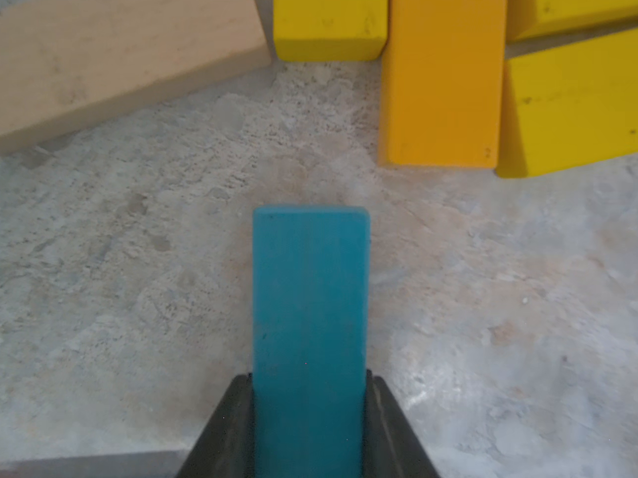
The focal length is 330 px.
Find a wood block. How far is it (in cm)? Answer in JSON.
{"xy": [441, 78], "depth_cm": 8.1}
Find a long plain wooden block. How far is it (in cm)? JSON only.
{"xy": [155, 29], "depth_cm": 8.0}
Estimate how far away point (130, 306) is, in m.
0.096
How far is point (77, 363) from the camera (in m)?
0.097
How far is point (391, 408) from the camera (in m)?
0.076
